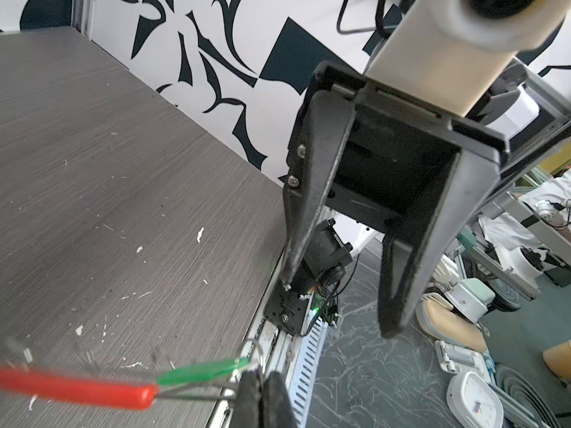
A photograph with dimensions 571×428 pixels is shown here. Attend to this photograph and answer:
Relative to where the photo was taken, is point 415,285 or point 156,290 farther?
point 156,290

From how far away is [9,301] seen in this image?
0.319 m

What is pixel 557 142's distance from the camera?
60.2 centimetres

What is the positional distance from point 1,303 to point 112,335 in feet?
0.413

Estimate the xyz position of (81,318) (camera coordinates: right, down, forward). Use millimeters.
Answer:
(-256, 122, 350)

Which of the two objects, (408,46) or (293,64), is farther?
(293,64)

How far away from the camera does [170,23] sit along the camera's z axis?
27.86 inches

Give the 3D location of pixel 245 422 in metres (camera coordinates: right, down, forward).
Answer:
(-0.010, 0.048, 0.072)

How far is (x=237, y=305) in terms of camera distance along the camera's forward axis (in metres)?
0.487

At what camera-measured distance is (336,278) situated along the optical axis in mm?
482

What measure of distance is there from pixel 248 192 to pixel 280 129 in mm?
189

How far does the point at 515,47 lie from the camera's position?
0.106m

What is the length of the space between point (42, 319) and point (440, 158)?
42.6 cm

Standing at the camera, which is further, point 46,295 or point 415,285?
point 46,295

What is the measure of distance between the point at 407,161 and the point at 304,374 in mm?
414

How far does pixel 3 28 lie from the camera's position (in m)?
0.589

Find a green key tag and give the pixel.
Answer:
[203, 370]

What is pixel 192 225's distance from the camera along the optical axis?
53.6 cm
